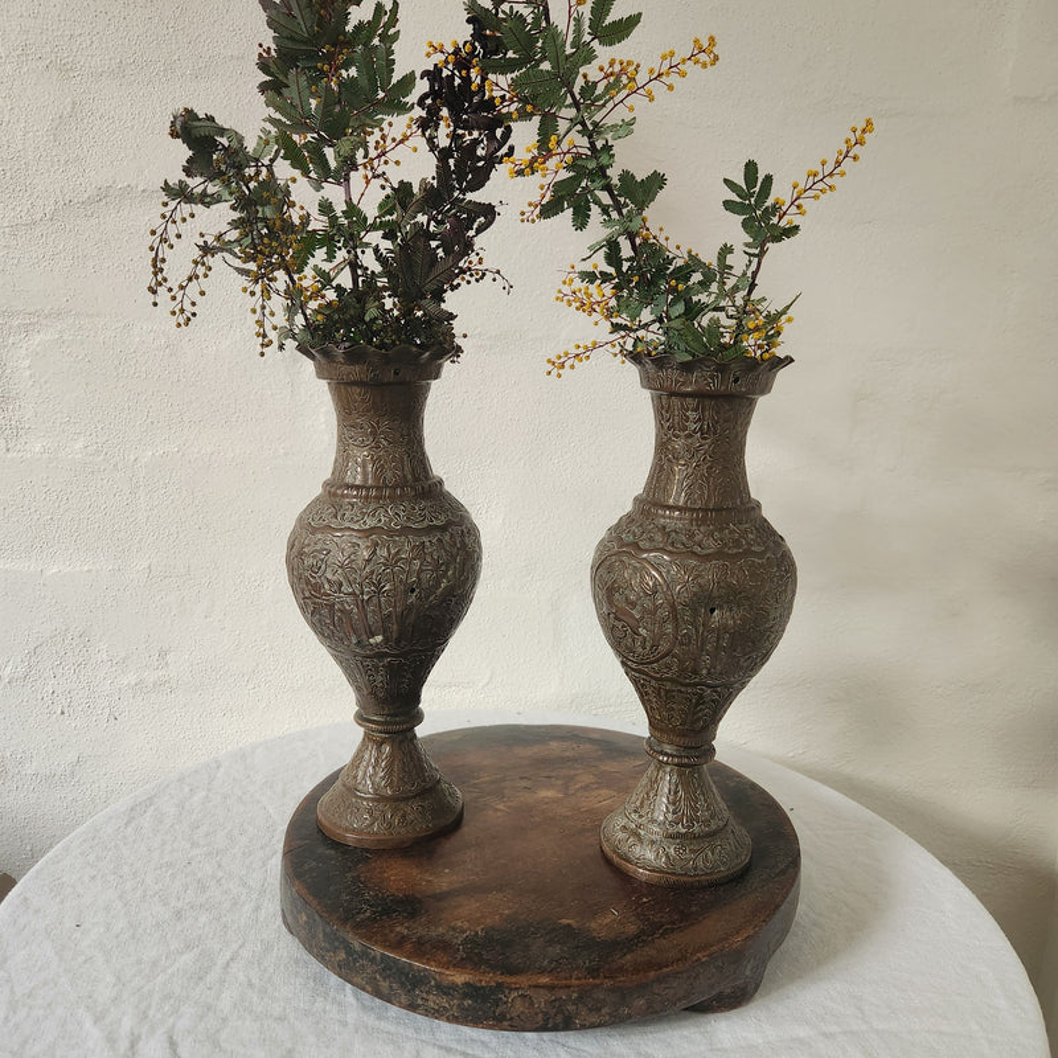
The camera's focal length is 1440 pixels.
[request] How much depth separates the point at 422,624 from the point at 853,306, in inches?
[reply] Approximately 7.7 inches.
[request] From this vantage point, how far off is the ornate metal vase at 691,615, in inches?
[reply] Approximately 28.6 inches.
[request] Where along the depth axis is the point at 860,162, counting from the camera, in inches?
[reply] Approximately 37.0 inches.
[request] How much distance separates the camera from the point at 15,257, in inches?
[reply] Approximately 38.4 inches.
